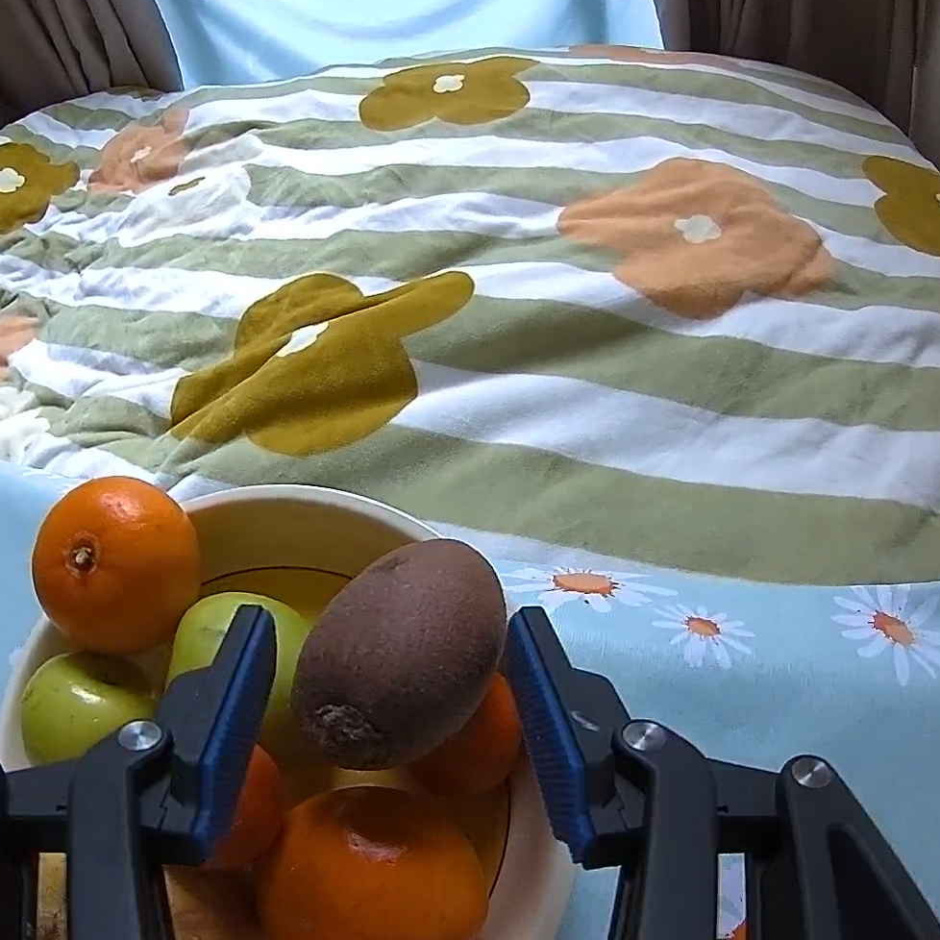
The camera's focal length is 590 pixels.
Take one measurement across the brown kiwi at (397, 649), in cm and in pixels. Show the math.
Physical size ≈ 3.8 cm
Edges: (340, 592), (467, 720)
Size in the image = √((467 − 340)² + (720 − 592)²) = 180 px
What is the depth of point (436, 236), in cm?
58.7
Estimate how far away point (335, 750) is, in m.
0.106
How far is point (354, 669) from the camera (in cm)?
10.7
